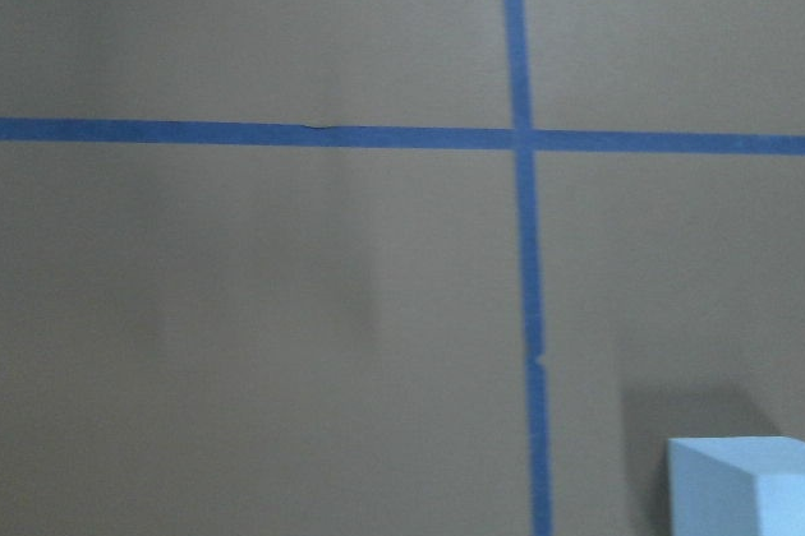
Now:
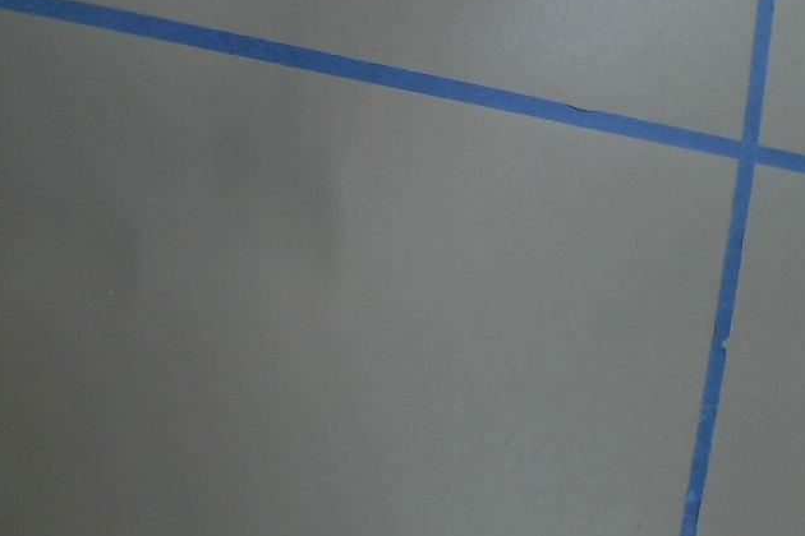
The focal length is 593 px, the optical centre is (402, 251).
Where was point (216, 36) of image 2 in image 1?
out of view
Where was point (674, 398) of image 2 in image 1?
[483, 429]
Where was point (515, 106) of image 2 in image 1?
[240, 136]
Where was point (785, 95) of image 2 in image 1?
[553, 70]
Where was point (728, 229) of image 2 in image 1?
[514, 228]
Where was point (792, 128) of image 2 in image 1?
[569, 104]
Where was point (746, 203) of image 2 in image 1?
[530, 196]
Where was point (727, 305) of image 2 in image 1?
[528, 313]
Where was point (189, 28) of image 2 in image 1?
out of view
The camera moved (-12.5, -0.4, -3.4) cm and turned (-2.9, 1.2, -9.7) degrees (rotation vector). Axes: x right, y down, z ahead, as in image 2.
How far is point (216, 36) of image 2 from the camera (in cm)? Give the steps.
Same point in image 1: out of view, so can't triangulate
Estimated depth ≈ 27.7 cm
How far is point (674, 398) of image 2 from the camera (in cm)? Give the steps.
Same point in image 1: (483, 429)
Lens distortion: small
Without the rotation = (483, 429) rotated by (2.9, -1.2, 9.7) degrees = (441, 406)
Parallax in x = 441 − 674 = -233 px
Pixels from centre = 441 − 402 = 39 px
Depth = (focal length × move right − pixels from centre × move ahead) / parallax = (593 × (-12.5) − 39 × (-3.4)) / (-233) = (-7412.5 − (-132.6)) / (-233) = -7279.9 / (-233) = 31.2 cm
